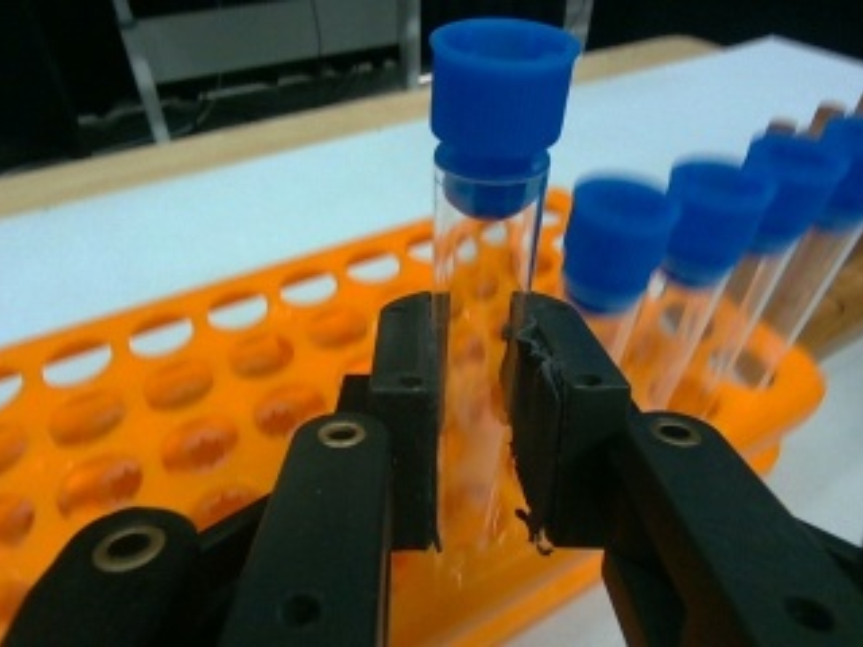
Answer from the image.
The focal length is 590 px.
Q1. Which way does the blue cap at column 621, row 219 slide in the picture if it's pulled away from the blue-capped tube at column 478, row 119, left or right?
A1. right

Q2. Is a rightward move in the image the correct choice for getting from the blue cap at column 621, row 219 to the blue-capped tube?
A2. no

